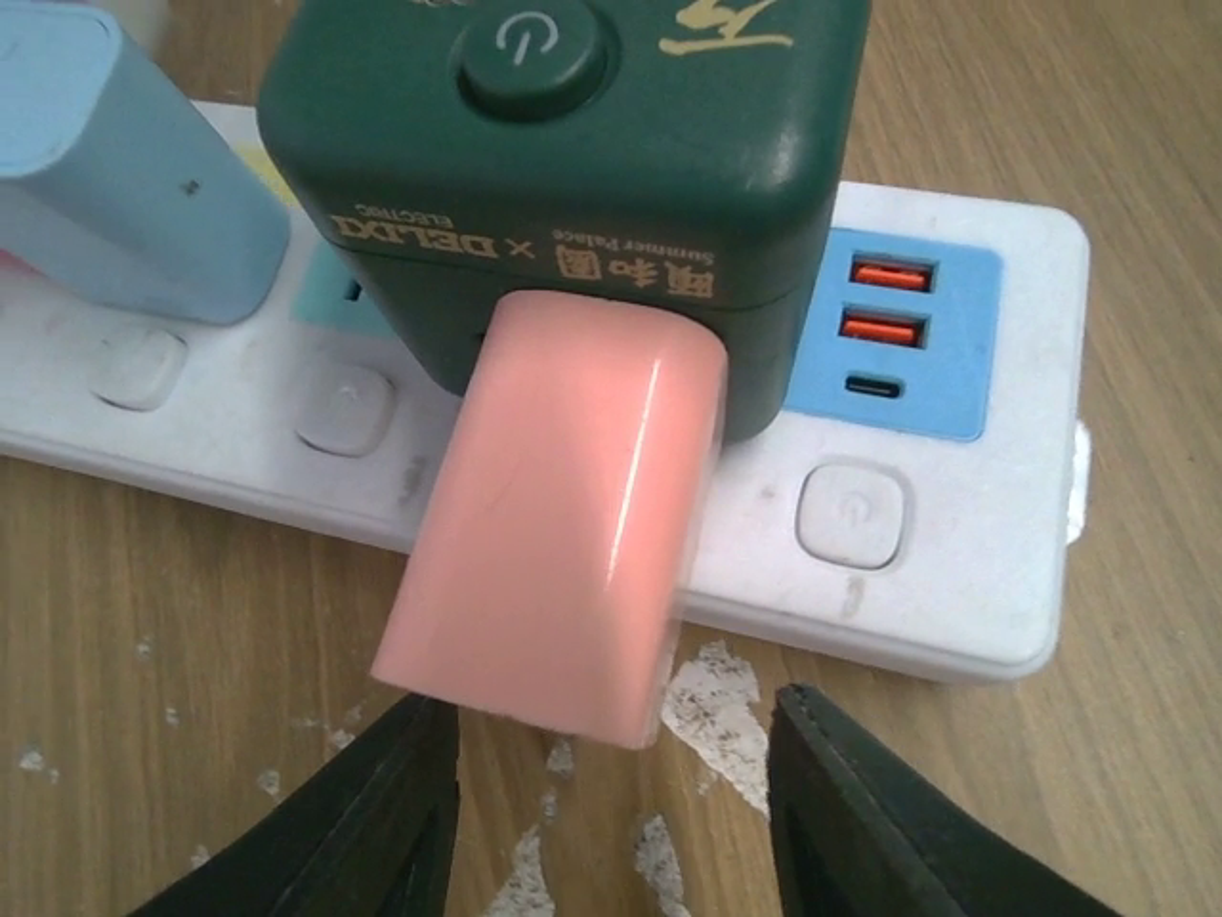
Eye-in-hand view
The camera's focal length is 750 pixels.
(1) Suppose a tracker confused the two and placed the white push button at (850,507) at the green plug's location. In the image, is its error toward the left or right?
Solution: Left.
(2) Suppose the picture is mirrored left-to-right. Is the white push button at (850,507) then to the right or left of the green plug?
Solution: Left.
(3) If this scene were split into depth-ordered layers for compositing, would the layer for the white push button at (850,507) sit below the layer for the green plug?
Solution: Yes.
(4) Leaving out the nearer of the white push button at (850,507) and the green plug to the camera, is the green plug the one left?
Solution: No.
